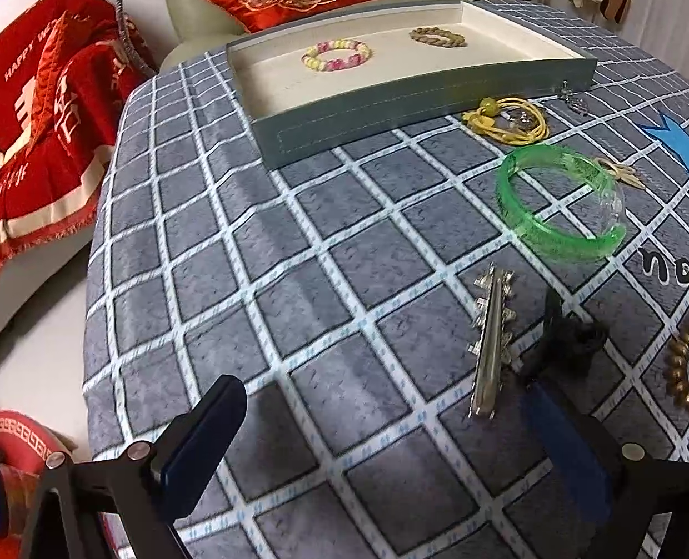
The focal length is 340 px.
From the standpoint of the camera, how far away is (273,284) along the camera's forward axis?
150 mm

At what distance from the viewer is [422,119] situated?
19.8 cm

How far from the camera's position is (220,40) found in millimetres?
638

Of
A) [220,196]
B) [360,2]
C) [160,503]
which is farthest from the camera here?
[360,2]

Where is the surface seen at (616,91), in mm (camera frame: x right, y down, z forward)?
(259, -189, 218)

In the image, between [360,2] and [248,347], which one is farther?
[360,2]

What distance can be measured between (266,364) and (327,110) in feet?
0.436

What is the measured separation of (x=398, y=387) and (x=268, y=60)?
33.7 cm

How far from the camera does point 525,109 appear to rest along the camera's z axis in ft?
0.605

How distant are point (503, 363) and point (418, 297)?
0.043 m

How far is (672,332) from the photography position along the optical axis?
0.335 feet

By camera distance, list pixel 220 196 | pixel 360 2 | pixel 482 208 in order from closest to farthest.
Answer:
pixel 482 208 → pixel 220 196 → pixel 360 2

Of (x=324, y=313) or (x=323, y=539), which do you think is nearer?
(x=323, y=539)

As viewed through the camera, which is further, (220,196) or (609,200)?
(220,196)

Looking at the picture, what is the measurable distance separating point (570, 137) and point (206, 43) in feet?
2.611

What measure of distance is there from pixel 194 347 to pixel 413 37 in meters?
0.336

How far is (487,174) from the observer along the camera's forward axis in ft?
0.547

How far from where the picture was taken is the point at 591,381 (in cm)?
10.2

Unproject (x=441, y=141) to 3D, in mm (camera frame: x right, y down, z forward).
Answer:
(56, -82, 186)

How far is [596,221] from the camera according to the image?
141mm

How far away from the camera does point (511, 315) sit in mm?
122

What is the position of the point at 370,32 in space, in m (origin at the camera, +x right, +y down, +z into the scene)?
(0.021, -0.277, 0.311)

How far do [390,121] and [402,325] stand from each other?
130mm
